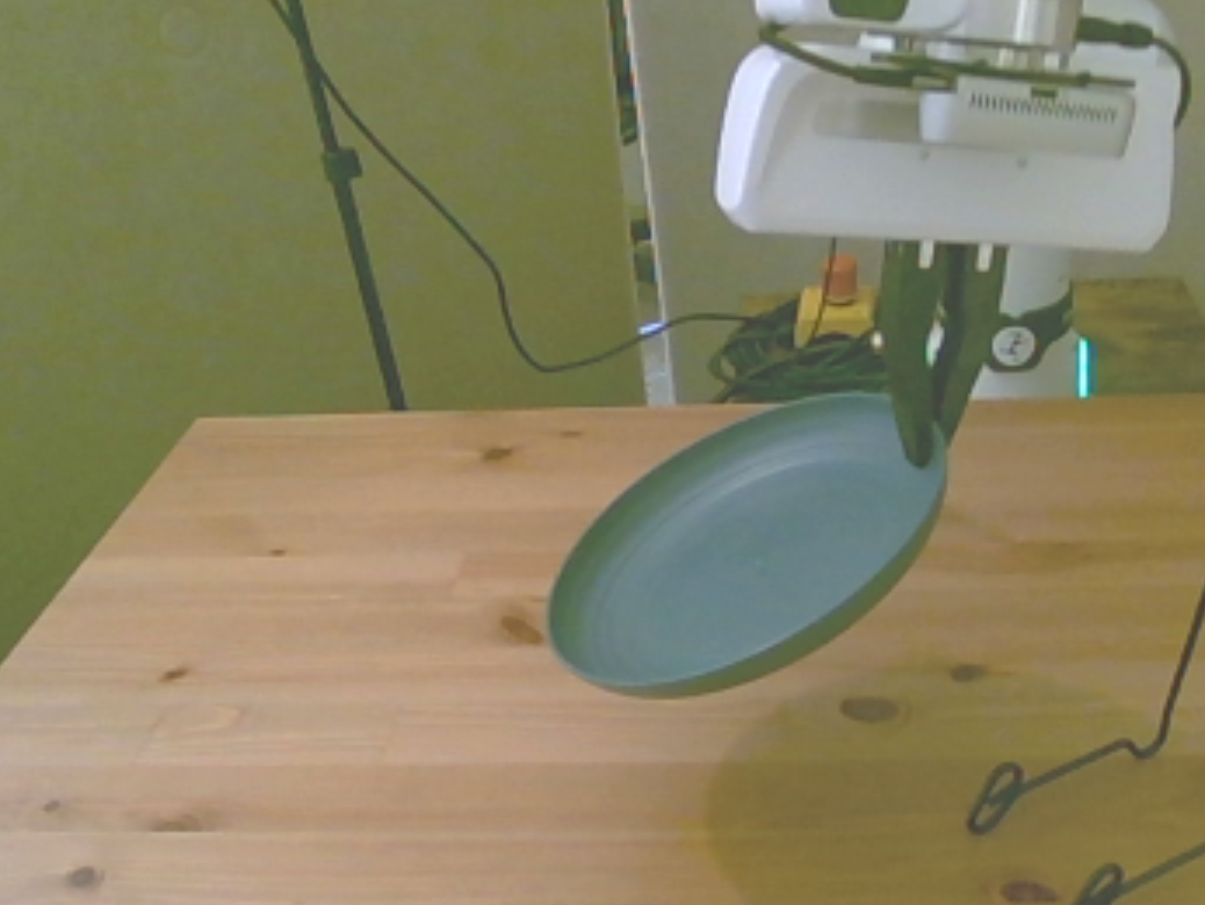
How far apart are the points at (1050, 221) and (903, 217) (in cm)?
6.7
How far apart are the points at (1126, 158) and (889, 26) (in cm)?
12.9
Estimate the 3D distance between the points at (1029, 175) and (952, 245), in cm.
4.2
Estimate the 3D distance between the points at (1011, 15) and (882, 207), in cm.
8.7
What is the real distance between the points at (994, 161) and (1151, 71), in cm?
8.1
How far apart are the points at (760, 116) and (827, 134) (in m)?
0.03
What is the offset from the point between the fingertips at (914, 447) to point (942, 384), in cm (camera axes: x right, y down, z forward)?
1.1, -2.7, -1.8
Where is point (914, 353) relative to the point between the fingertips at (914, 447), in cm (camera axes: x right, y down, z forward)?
-0.2, -3.9, -2.7
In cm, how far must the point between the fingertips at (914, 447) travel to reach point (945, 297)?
7.1
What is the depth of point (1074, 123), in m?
0.57
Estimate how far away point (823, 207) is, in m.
0.55
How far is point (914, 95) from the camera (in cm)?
54.8
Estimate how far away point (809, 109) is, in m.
0.53
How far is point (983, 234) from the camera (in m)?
0.58
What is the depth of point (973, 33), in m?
0.52
